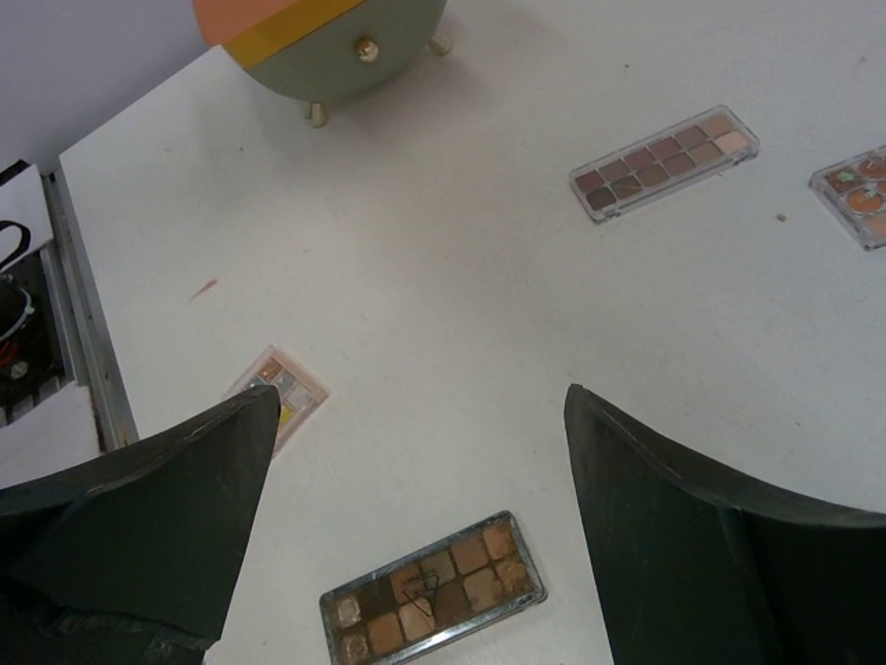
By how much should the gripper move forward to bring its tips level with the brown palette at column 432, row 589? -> Approximately 0.5 centimeters.
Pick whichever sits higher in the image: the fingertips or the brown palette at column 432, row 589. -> The fingertips.
